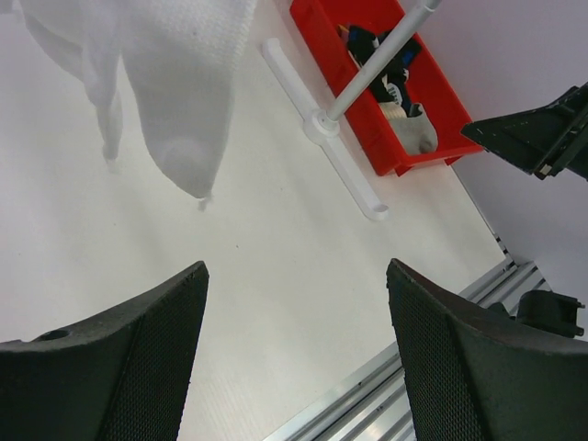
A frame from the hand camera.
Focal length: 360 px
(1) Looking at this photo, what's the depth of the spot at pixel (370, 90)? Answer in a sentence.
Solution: The depth of the spot at pixel (370, 90) is 62.8 centimeters.
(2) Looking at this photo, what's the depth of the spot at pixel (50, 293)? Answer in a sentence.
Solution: The depth of the spot at pixel (50, 293) is 33.8 centimeters.
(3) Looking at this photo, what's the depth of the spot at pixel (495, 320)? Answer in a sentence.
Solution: The depth of the spot at pixel (495, 320) is 8.6 centimeters.
